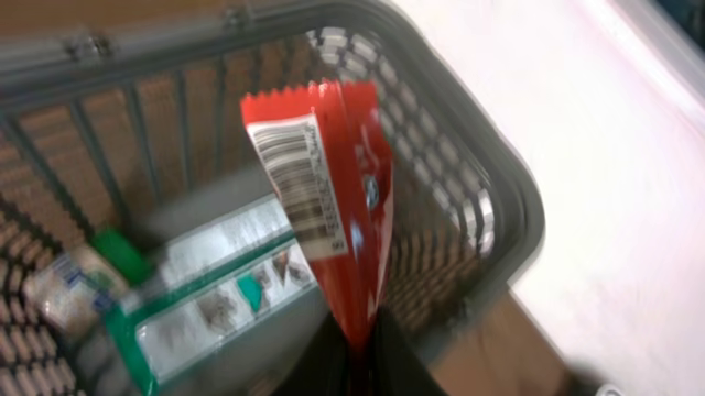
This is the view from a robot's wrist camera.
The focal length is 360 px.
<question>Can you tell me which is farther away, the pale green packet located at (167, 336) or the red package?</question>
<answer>the pale green packet</answer>
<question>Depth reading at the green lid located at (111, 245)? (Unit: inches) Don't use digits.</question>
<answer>thirteen inches</answer>
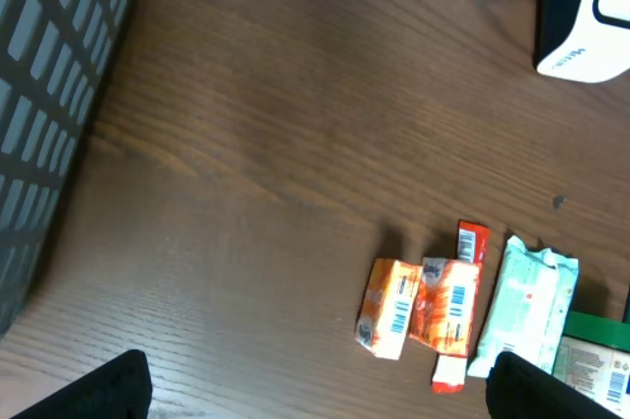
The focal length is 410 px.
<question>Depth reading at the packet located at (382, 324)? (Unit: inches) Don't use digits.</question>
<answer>twelve inches</answer>
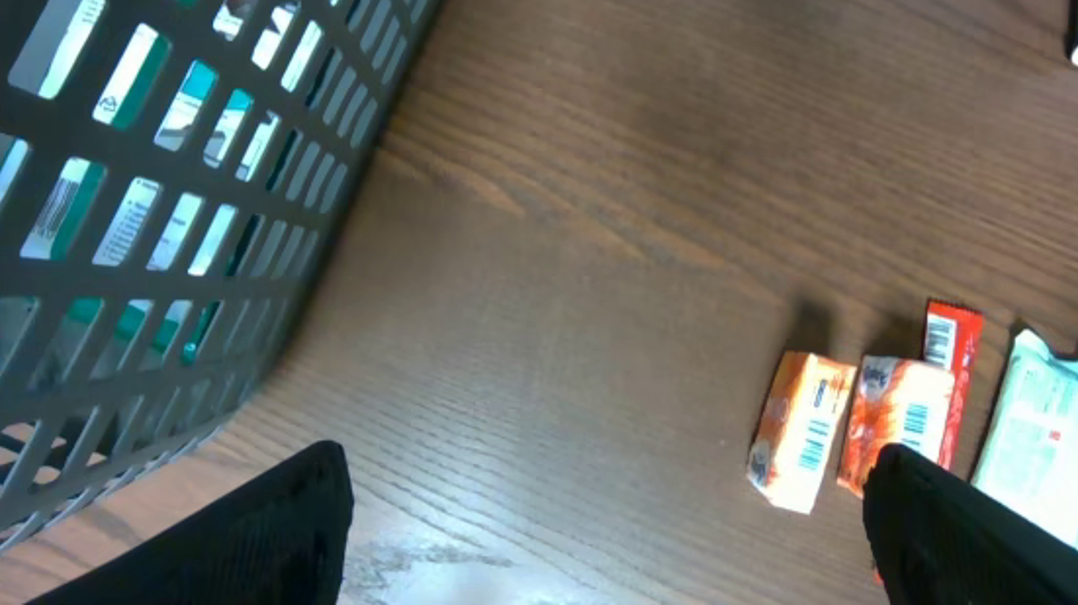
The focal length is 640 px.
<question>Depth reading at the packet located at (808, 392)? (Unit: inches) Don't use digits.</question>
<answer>twelve inches</answer>
